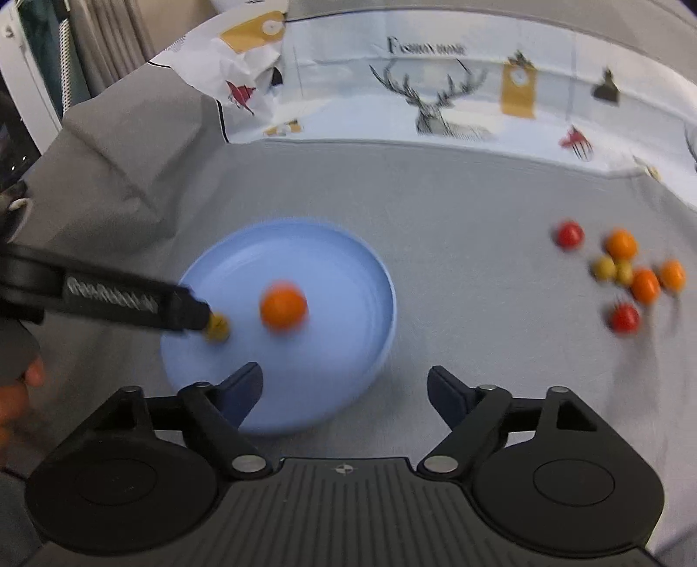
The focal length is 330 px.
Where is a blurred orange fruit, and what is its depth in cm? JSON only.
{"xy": [283, 308], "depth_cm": 24.3}
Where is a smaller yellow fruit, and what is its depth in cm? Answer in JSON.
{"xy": [218, 328], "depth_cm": 24.5}
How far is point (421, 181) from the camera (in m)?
0.363
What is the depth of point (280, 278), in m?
0.290
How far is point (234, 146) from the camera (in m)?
0.448
